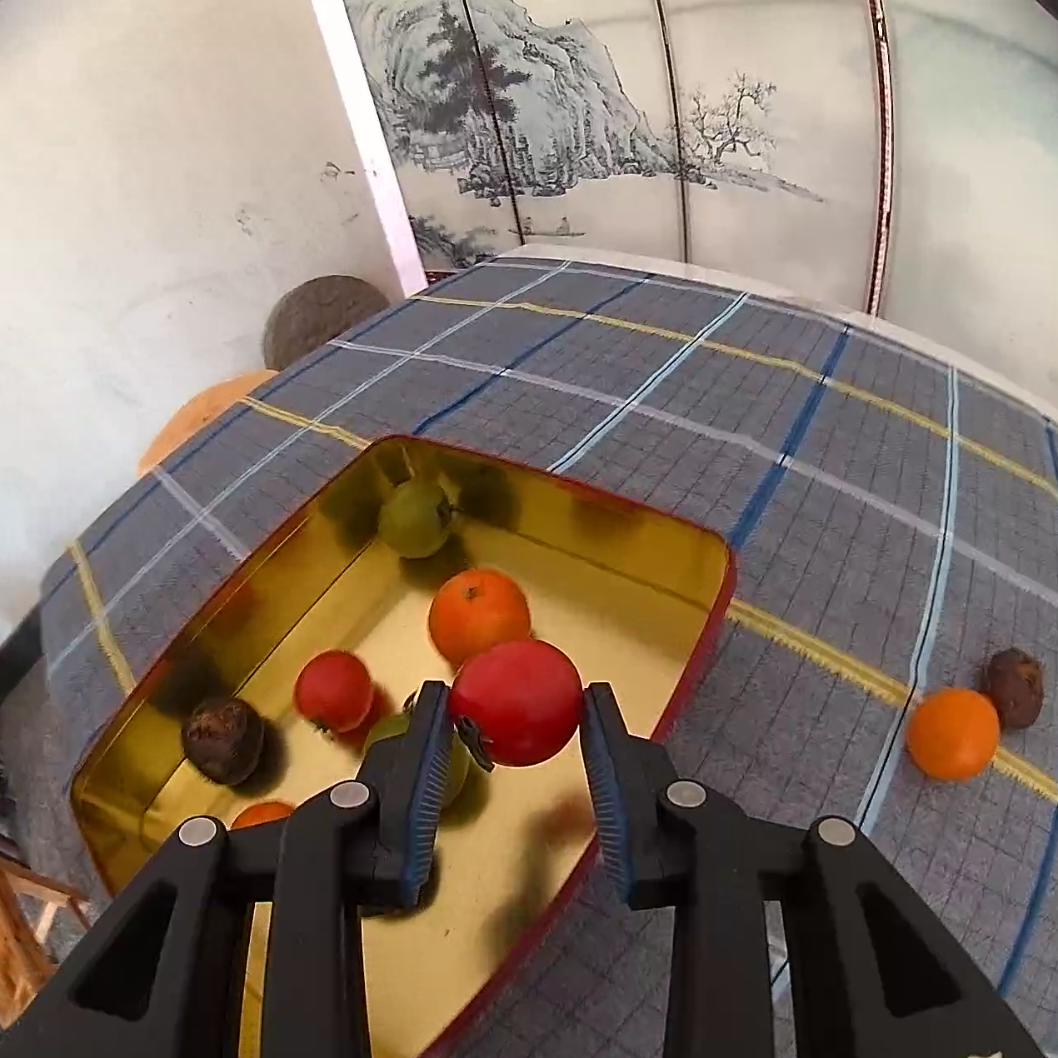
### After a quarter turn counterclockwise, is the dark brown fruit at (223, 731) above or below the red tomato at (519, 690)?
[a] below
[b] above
a

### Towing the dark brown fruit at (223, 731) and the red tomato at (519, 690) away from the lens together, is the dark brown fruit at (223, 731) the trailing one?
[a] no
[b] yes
a

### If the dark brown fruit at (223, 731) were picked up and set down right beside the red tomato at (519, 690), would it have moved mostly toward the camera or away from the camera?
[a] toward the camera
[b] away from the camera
a

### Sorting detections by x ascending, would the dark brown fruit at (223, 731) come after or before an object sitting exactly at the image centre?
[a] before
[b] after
a

